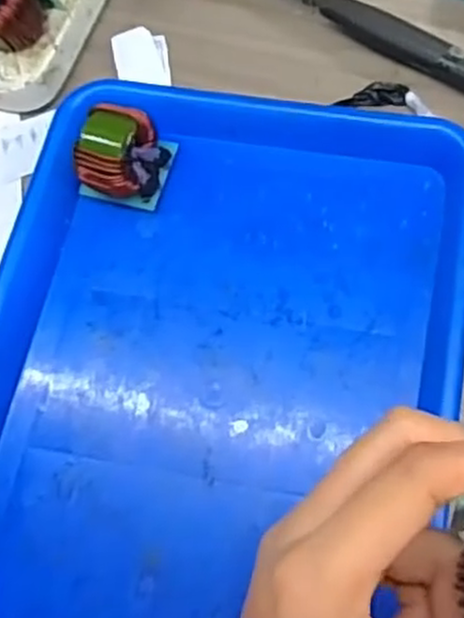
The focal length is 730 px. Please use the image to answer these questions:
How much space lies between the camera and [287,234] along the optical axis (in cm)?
41.5

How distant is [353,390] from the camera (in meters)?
0.38

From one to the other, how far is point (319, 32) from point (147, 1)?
11.9 cm

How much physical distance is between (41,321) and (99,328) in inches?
1.33

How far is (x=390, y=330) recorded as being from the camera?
1.272 ft

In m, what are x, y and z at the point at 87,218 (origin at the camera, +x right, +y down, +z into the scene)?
(-0.083, -0.055, 0.442)

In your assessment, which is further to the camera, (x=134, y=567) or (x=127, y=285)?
(x=127, y=285)

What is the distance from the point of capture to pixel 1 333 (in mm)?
411

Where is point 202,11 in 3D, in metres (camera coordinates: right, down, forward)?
(-0.019, -0.198, 0.477)

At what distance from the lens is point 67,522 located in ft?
1.30

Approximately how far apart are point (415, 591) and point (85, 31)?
391 millimetres

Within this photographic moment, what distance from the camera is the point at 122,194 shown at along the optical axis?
0.42m

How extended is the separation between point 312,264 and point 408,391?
3.48 inches

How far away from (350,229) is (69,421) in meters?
0.18

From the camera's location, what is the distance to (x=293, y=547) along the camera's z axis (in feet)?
0.60

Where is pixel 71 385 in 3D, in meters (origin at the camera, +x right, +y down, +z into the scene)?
(-0.084, 0.039, 0.414)

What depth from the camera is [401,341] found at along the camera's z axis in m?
0.38

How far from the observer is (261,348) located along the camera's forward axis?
0.40m

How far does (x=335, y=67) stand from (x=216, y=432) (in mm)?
231

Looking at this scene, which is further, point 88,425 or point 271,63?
point 271,63
